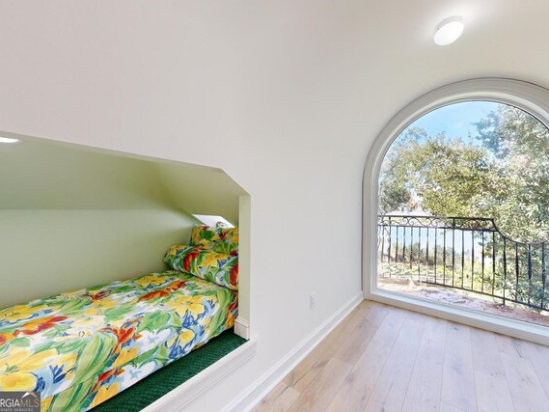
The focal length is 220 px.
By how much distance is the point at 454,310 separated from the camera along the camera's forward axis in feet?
6.57

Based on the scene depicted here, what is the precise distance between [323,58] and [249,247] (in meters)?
1.11

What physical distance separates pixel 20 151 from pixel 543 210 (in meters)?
3.54

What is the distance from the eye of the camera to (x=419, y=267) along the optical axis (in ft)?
7.87

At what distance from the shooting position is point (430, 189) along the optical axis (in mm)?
2171

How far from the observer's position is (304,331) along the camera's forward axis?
5.29 ft

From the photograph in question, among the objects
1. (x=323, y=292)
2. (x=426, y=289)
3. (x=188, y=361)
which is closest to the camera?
(x=188, y=361)

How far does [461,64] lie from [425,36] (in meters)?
0.57

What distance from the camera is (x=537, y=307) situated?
1749 millimetres

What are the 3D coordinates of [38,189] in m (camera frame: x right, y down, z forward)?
(-1.32, -0.09, 1.34)

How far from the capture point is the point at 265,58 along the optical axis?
3.31 feet

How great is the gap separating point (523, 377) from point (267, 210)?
1941mm

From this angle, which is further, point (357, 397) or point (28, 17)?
point (357, 397)

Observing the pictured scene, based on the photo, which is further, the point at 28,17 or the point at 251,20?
the point at 251,20

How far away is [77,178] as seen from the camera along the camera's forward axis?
1417 mm

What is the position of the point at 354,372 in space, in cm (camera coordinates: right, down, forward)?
(53, 109, 142)

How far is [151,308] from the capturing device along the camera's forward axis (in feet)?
3.86

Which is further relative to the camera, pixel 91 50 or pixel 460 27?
pixel 460 27

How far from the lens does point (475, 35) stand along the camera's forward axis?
4.24 feet

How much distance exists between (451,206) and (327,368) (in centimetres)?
188

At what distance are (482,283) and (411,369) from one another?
52.9 inches

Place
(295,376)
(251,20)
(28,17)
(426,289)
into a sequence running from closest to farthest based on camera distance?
1. (28,17)
2. (251,20)
3. (295,376)
4. (426,289)

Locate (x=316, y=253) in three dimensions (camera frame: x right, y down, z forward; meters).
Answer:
(0.34, 0.37, 1.72)
